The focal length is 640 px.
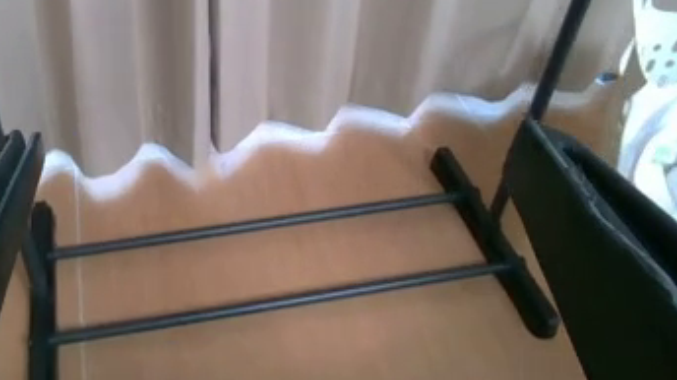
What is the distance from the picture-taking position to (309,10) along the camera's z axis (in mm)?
1091

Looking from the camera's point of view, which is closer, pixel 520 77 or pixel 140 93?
pixel 140 93

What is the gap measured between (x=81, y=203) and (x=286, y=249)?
385mm

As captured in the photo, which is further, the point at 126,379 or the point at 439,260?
the point at 439,260

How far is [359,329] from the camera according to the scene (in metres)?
1.02

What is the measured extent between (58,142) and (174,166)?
8.71 inches

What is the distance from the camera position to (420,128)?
1.39 metres

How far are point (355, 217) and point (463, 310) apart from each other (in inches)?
9.66

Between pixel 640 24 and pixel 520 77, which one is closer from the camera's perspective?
pixel 640 24

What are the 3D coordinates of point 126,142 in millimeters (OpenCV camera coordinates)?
(-391, -89, 1152)

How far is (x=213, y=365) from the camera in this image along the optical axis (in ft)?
3.07

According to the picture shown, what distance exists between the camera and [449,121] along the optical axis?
1.41 metres

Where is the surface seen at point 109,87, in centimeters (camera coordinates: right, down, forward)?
(-38.7, -17.5, 104.6)

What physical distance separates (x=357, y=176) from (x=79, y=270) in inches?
21.41

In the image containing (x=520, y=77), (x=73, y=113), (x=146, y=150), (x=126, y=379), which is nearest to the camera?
(x=126, y=379)

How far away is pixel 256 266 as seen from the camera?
1075mm

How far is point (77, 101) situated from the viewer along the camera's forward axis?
3.320 ft

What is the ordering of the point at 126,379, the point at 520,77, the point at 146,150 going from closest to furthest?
the point at 126,379 < the point at 146,150 < the point at 520,77

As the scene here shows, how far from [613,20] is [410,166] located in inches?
18.98

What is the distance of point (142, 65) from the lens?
1079mm

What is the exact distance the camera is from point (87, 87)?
100.3 cm

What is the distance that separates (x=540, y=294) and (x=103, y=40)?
2.592 ft

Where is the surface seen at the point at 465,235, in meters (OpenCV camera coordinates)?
(0.213, 0.077, 1.184)
